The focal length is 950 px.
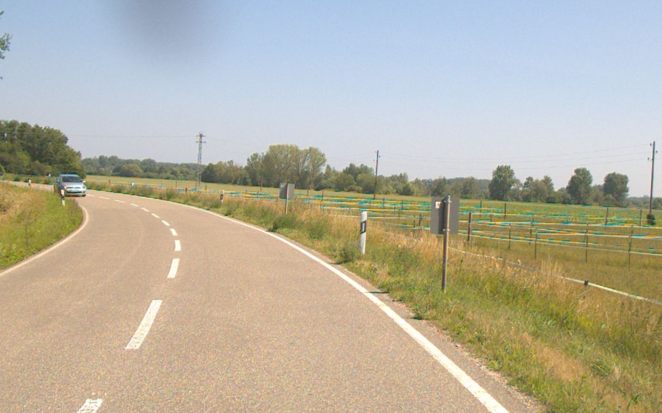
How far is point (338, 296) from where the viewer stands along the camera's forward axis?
13.0 metres

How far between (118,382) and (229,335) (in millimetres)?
2167

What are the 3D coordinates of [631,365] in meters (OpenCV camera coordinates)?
(2.66, 1.34, 8.40)

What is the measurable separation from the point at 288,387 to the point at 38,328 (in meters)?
4.07

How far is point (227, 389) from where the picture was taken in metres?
7.11

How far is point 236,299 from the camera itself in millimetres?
12594

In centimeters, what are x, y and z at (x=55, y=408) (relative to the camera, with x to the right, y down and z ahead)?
(-189, 132, 655)

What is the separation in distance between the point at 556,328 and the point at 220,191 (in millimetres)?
37837

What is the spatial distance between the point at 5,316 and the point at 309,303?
3.70m

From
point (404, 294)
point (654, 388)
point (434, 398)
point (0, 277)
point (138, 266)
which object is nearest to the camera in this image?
point (434, 398)

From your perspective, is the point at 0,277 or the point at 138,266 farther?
the point at 138,266

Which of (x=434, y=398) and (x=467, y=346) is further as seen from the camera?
(x=467, y=346)

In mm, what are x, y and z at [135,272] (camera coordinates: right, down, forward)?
(-3349, 1080, 16246)

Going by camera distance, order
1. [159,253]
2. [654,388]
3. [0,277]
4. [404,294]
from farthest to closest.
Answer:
[159,253], [0,277], [404,294], [654,388]

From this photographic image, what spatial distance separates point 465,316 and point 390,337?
1.75 meters

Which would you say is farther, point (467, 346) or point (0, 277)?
point (0, 277)

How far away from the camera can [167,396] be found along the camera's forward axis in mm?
6867

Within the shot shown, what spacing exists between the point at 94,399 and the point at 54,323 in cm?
388

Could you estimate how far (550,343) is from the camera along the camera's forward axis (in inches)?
363

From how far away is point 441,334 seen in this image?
9690 mm

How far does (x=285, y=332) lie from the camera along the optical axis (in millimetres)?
9830

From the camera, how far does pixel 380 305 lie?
12.0m

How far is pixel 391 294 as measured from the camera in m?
13.2
